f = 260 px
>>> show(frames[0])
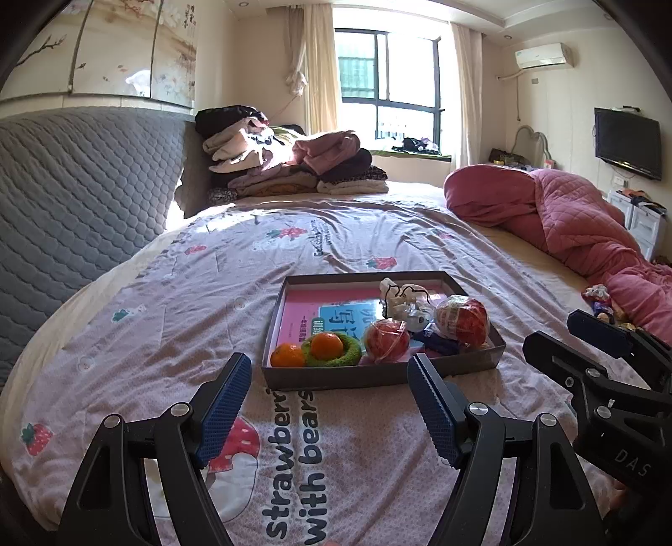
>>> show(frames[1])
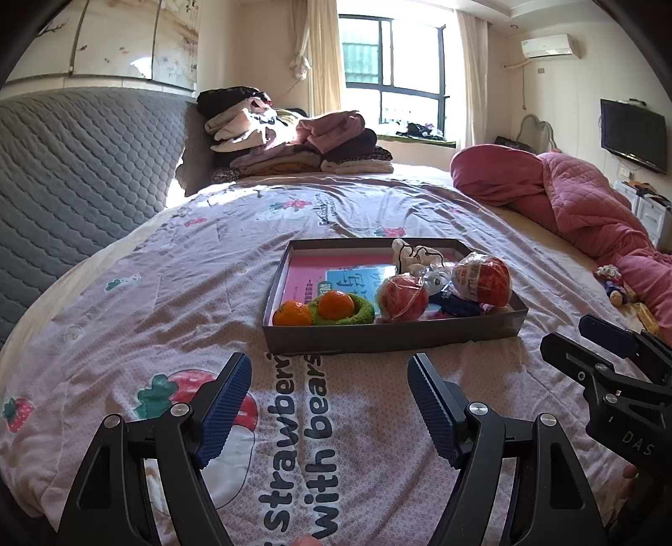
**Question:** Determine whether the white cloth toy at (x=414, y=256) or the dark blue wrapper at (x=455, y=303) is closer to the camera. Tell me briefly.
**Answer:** The dark blue wrapper, by the look of it.

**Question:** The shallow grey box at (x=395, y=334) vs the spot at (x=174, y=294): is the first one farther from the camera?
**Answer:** No.

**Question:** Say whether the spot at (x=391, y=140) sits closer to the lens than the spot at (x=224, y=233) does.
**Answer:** No.

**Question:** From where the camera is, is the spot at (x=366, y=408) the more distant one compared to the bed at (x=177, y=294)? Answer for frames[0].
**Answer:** No.

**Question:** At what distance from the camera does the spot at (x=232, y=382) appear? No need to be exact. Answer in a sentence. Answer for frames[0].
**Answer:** I'd say 9 cm.

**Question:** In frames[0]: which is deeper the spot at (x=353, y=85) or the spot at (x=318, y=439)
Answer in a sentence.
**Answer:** That would be the spot at (x=353, y=85).

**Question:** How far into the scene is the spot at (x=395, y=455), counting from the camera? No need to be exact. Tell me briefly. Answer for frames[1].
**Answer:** Looks like 16 cm.

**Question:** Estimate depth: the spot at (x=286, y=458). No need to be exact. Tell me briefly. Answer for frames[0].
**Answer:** Around 20 cm.

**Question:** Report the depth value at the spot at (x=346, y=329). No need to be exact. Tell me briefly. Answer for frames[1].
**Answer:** Depth: 24 cm.

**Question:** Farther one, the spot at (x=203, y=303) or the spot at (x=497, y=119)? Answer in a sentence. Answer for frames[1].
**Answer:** It's the spot at (x=497, y=119).

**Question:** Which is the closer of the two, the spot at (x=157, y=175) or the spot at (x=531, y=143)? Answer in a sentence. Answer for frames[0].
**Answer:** The spot at (x=157, y=175) is nearer the lens.

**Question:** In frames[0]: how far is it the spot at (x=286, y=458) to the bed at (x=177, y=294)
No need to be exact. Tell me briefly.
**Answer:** Best guess: 39 cm.

